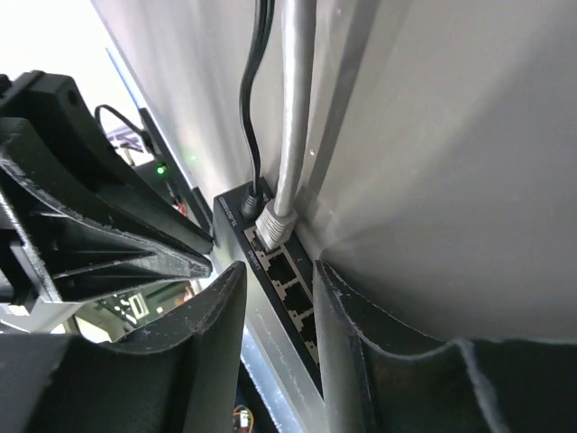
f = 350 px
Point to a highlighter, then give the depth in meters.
I don't see any highlighter in this image.
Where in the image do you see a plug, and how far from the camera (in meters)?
(273, 222), 0.129 m
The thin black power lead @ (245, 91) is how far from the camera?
The camera sees the thin black power lead @ (245, 91) at a depth of 0.093 m.
